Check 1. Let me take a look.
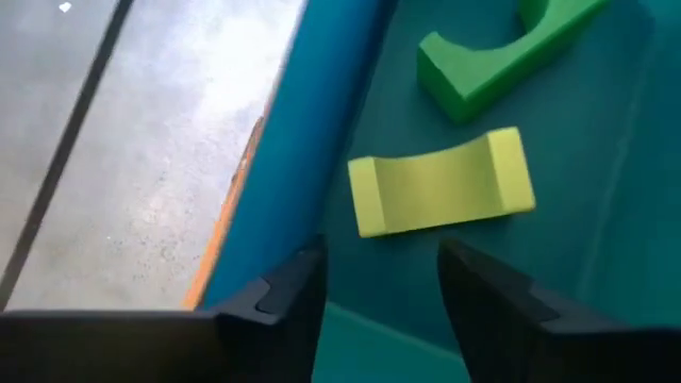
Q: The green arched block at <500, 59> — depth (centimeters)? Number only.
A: 11.9
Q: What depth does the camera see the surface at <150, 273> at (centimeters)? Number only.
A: 116.1
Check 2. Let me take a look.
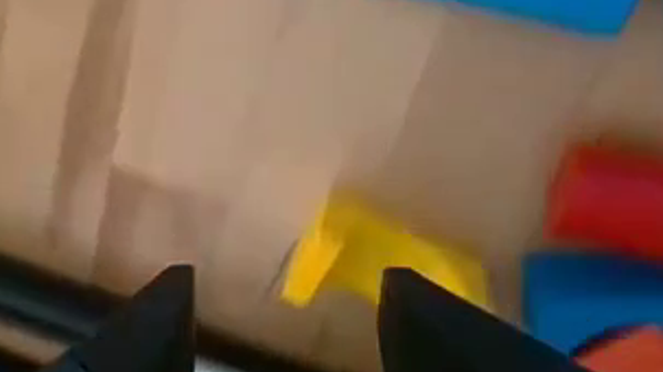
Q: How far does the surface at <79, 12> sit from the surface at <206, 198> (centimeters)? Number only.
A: 7.8
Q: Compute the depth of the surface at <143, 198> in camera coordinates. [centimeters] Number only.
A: 25.5
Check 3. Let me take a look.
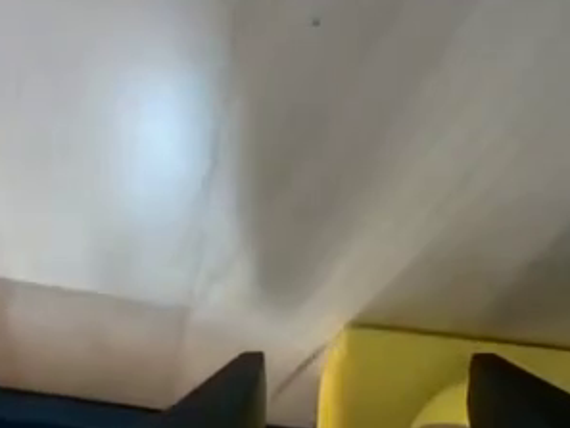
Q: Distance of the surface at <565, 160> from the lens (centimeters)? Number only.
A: 6.7
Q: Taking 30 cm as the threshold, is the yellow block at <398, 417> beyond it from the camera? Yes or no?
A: No.
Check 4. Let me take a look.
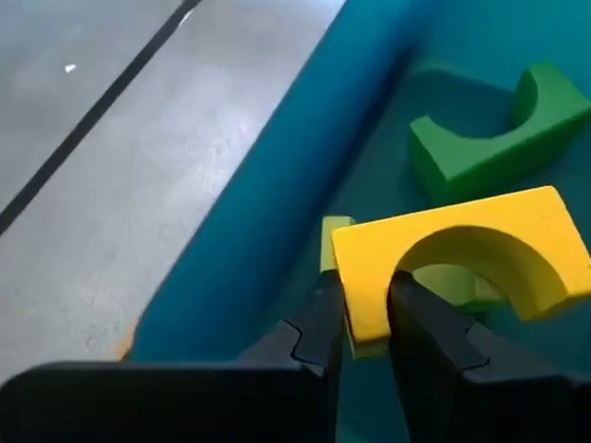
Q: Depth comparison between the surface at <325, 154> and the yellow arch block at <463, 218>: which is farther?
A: surface at <325, 154>
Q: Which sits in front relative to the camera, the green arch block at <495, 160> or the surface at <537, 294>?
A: surface at <537, 294>
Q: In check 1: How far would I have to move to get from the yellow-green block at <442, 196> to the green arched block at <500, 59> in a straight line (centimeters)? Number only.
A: 5.2
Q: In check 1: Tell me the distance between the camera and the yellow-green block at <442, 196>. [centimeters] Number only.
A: 12.6
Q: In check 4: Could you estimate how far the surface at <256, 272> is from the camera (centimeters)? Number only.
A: 13.4
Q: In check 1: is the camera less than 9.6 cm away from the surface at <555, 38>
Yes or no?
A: No.
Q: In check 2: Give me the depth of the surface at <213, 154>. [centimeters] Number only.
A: 24.4
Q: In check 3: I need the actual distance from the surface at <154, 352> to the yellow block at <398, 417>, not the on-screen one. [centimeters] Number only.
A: 4.8
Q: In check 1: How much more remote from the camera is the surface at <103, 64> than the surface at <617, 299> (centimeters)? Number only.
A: 120.5
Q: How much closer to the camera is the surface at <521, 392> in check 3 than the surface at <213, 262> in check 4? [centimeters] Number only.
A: 3.3
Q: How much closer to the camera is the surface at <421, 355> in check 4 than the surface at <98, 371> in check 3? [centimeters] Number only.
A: 5.8
